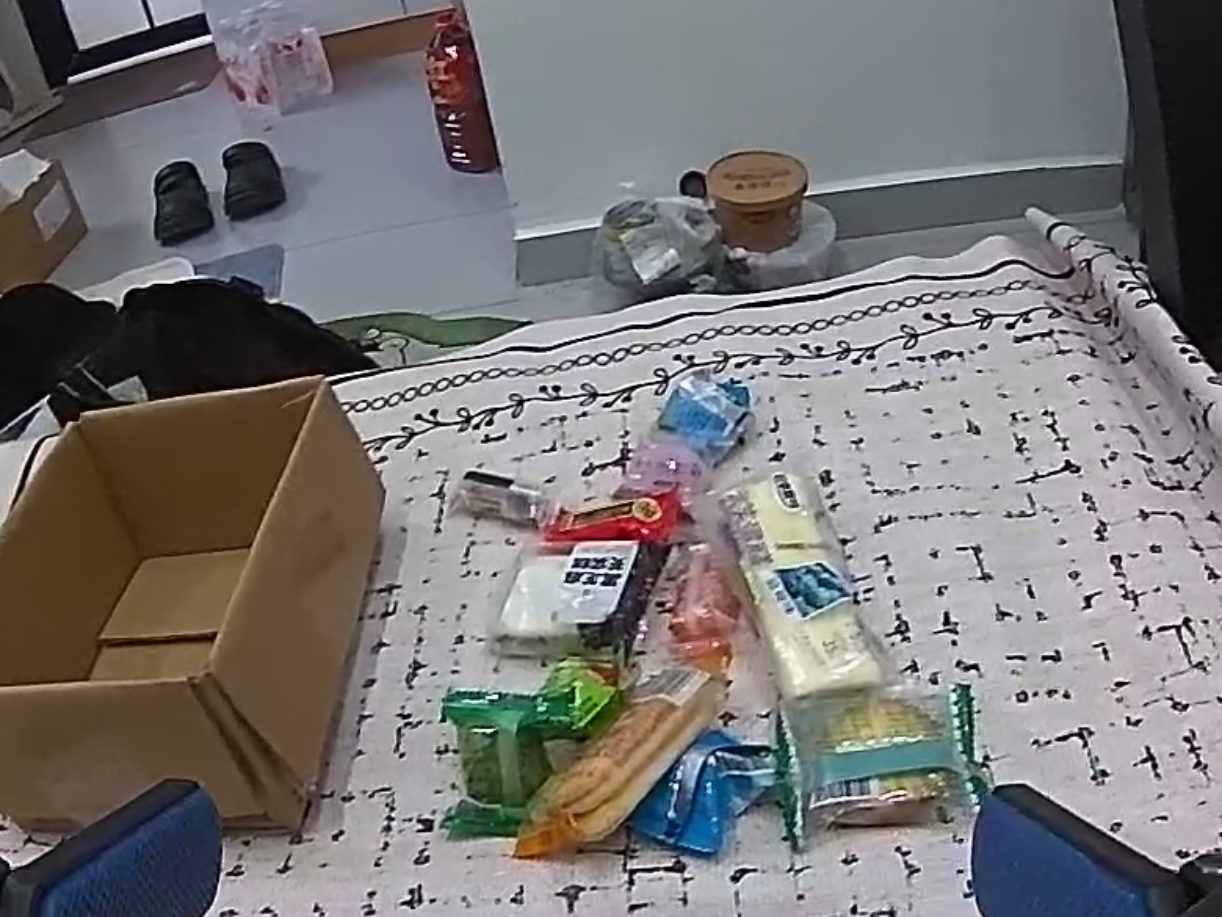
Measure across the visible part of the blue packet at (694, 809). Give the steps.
Real size ≈ 4.9 cm
Edges: (668, 848), (744, 740)
Size in pixels = √((744 - 668)² + (848 - 740)²) = 132 px
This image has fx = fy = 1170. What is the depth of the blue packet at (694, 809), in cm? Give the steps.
Depth = focal length · real size / size in pixels = 1170 · 4.9 / 132 = 43.4 cm
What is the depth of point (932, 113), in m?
1.53
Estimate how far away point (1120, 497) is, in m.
0.49
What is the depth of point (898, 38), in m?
1.46
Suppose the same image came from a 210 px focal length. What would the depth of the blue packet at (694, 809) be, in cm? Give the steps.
Depth = focal length · real size / size in pixels = 210 · 4.9 / 132 = 7.8 cm
